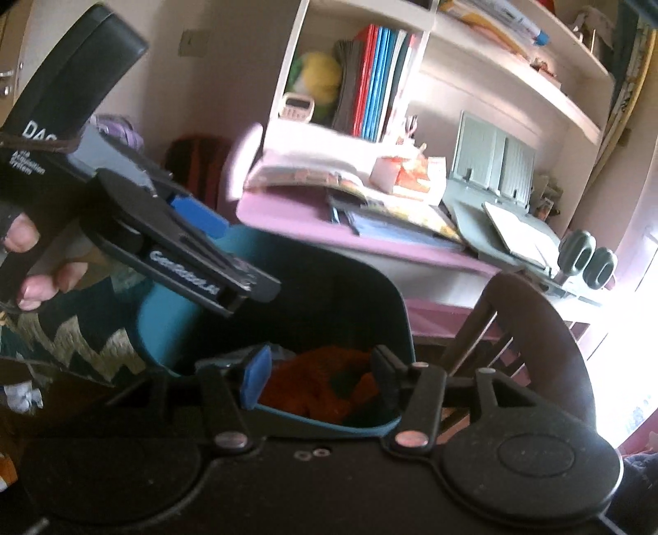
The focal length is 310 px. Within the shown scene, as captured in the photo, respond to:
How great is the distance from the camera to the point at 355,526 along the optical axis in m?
0.036

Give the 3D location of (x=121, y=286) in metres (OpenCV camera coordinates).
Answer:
(-0.533, 0.015, 0.678)

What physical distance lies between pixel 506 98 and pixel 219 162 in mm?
936

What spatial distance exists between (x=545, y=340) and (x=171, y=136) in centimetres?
100.2

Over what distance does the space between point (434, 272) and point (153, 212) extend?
0.422 m

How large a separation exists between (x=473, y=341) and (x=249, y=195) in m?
0.436

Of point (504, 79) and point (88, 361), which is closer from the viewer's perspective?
point (88, 361)

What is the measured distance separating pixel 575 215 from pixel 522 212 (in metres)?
0.371

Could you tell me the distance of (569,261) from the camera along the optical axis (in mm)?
386

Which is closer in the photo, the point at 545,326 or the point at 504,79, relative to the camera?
the point at 545,326

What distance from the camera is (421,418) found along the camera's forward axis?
0.210 feet

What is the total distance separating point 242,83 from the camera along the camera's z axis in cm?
71.2

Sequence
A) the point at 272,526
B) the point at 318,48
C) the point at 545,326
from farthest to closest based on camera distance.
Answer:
1. the point at 318,48
2. the point at 545,326
3. the point at 272,526

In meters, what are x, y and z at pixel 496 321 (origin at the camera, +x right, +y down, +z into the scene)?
(0.277, 0.064, 0.436)

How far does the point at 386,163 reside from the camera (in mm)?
546

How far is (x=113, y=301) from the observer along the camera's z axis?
0.631 meters

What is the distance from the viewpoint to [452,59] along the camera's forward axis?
68.0 cm

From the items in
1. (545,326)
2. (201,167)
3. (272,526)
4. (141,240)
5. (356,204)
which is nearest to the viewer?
(272,526)

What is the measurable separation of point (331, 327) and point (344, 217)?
0.540 ft

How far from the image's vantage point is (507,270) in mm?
472

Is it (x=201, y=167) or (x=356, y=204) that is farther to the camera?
(x=201, y=167)

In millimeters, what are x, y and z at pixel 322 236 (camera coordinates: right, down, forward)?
(-3, -58, 394)

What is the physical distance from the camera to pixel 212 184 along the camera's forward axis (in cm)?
78.6
